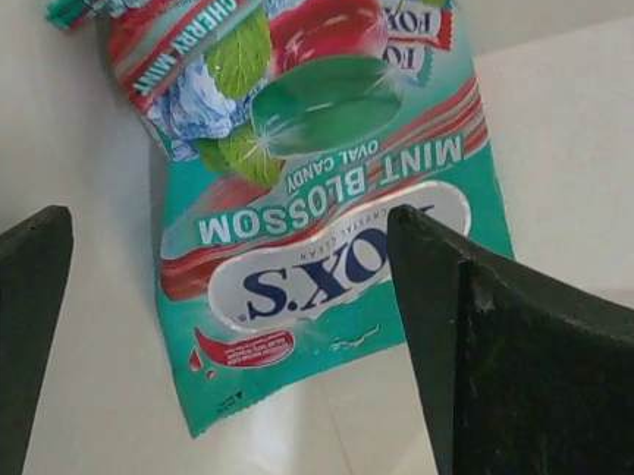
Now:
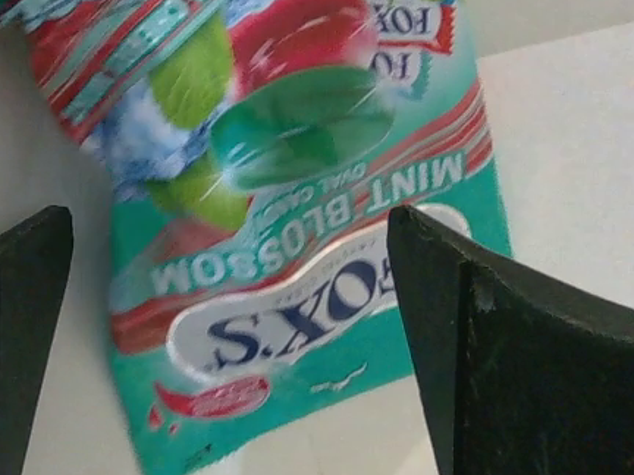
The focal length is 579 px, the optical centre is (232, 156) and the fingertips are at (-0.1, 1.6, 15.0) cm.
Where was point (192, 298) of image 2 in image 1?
[232, 250]
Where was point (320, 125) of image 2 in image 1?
[341, 103]
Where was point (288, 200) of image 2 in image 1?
[313, 167]
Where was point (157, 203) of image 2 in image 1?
[207, 162]
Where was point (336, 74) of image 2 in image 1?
[354, 61]
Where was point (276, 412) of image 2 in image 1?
[299, 366]
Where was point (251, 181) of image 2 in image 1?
[284, 148]
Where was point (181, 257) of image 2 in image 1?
[224, 211]
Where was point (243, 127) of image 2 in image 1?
[278, 100]
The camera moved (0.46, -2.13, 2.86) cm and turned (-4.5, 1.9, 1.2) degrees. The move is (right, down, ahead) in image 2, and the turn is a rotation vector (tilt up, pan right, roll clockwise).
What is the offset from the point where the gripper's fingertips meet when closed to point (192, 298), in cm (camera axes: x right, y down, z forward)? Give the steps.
Match in image 1: (232, 250)
Lens distortion: small
Without the rotation = (232, 250) rotated by (4.5, -1.9, -1.2) degrees = (214, 204)
Parallax in y = 204 - 298 = -94 px
Pixels from centre = 204 - 156 = 48 px
Depth = (focal length * move down - pixels from centre * move ahead) / parallax = (579 * (-2.13) - 48 * 2.86) / (-94) = (-1233.27 - 137.28) / (-94) = -1370.55 / (-94) = 14.6 cm
Right of the camera = (x - centre x) * depth / focal length = (192 - 232) * 14.6 / 579 = -1.0 cm
Down from the camera = (y - centre y) * depth / focal length = (298 - 156) * 14.6 / 579 = 3.6 cm
From the fingertips = (right, down, depth) - fingertips = (-1.0, 3.6, 14.6) - (-0.1, 1.6, 15.0) = (-0.9, 2.0, -0.4) cm
Between the fingers? yes
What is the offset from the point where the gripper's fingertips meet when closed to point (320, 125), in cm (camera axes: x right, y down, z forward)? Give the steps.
Match in image 1: (341, 103)
Lens distortion: small
Without the rotation = (341, 103) rotated by (4.5, -1.9, -1.2) degrees = (321, 55)
Parallax in y = 55 - 125 = -70 px
Pixels from centre = 55 - 156 = -101 px
Depth = (focal length * move down - pixels from centre * move ahead) / parallax = (579 * (-2.13) - (-101) * 2.86) / (-70) = (-1233.27 - (-288.86)) / (-70) = -944.41 / (-70) = 13.5 cm
Right of the camera = (x - centre x) * depth / focal length = (320 - 232) * 13.5 / 579 = 2.1 cm
Down from the camera = (y - centre y) * depth / focal length = (125 - 156) * 13.5 / 579 = -0.7 cm
From the fingertips = (right, down, depth) - fingertips = (2.1, -0.7, 13.5) - (-0.1, 1.6, 15.0) = (2.2, -2.3, -1.5) cm
Between the fingers? no
